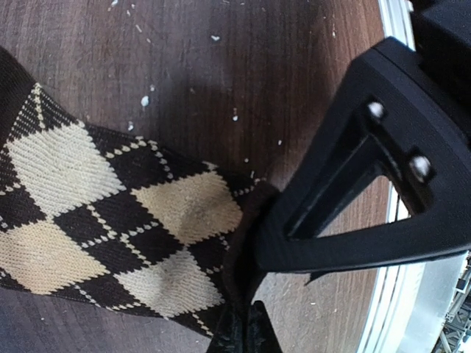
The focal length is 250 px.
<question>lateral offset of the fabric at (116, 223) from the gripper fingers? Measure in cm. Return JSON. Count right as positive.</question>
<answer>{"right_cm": -5.0}</answer>
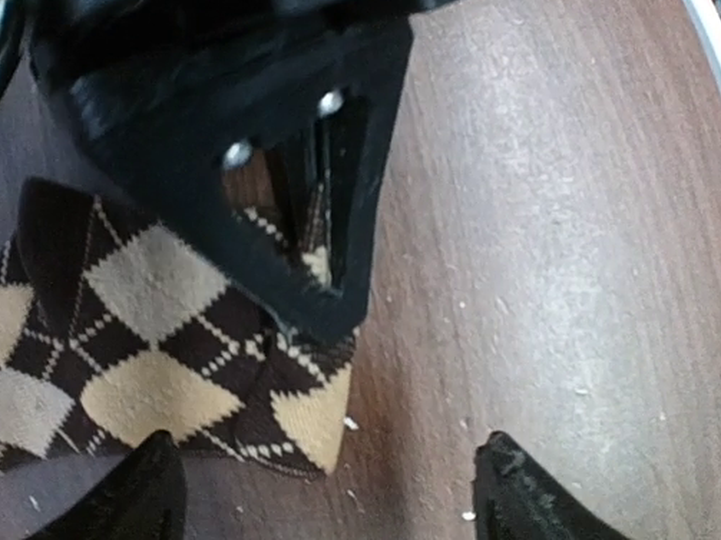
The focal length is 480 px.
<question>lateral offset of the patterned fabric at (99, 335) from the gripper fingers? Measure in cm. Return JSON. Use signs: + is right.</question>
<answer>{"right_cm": -7.3}</answer>
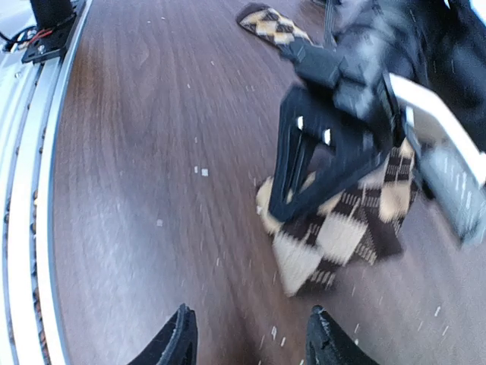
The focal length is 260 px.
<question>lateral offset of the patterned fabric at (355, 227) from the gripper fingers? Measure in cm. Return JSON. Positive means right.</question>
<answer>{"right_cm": 8.3}</answer>
